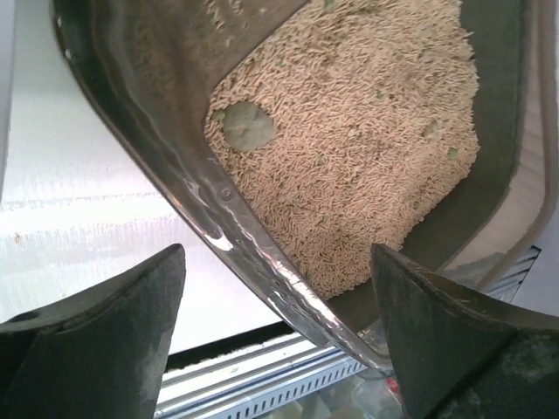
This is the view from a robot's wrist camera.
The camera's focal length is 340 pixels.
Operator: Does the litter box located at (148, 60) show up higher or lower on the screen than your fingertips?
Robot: higher
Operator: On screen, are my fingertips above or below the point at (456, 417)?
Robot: above
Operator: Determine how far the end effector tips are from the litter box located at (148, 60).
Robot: approx. 9.0 centimeters
